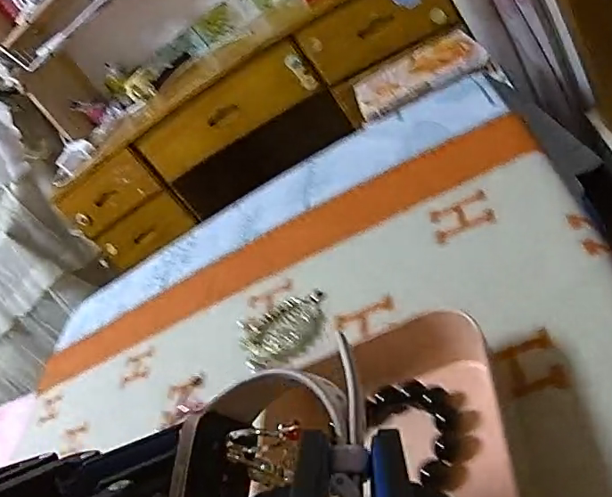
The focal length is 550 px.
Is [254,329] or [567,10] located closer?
[254,329]

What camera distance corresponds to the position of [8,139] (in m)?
1.477

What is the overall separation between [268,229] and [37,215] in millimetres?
1230

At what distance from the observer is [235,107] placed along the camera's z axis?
1.245m

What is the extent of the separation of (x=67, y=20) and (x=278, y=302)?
162.7 cm

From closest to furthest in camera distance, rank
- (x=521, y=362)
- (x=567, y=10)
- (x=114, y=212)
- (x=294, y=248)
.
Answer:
(x=521, y=362), (x=294, y=248), (x=567, y=10), (x=114, y=212)

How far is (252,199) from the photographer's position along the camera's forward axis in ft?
2.131

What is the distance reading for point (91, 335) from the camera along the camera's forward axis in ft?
2.185

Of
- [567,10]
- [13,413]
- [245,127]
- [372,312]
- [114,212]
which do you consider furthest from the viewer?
[114,212]

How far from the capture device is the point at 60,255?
5.039ft

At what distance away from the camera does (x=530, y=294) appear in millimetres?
292

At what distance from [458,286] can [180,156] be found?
1113 millimetres

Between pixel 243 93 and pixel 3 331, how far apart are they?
116.2 cm

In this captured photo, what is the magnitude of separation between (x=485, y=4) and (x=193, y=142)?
2.452 feet

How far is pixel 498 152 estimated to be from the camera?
414 mm

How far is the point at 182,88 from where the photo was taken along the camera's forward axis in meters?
1.323

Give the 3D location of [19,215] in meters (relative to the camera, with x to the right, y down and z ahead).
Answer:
(-0.854, -0.113, 1.465)

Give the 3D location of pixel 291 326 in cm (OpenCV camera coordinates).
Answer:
(-1.1, 5.9, 41.2)

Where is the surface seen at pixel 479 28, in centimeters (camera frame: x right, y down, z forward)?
(35.9, -47.9, 105.8)

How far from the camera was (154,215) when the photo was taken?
1447 millimetres

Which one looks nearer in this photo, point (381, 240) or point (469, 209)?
point (469, 209)

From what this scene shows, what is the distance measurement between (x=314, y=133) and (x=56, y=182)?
2.609 ft

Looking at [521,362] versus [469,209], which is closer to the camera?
[521,362]
